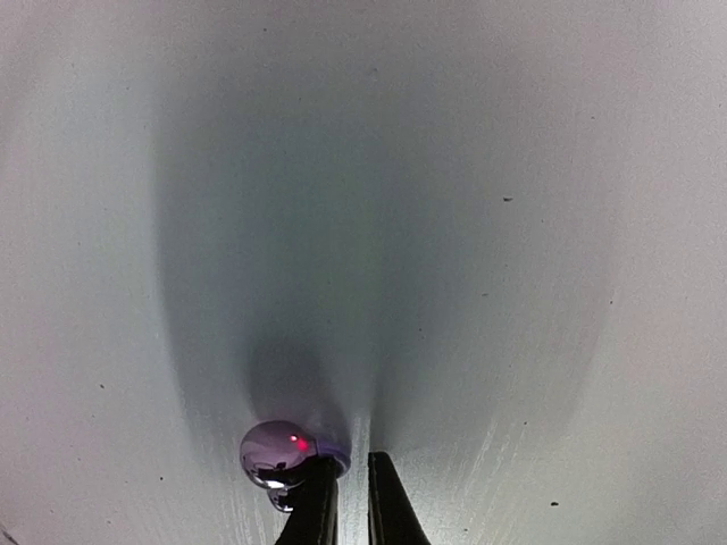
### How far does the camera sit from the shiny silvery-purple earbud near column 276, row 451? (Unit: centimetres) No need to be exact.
9 centimetres

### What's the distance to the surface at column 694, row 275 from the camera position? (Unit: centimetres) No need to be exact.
7 centimetres

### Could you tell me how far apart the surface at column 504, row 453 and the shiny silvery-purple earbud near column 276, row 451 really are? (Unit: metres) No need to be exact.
0.06 metres

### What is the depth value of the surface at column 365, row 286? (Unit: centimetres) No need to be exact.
8 centimetres

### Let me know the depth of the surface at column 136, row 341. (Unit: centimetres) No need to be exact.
9 centimetres

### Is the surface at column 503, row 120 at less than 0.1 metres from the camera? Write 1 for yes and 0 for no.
1

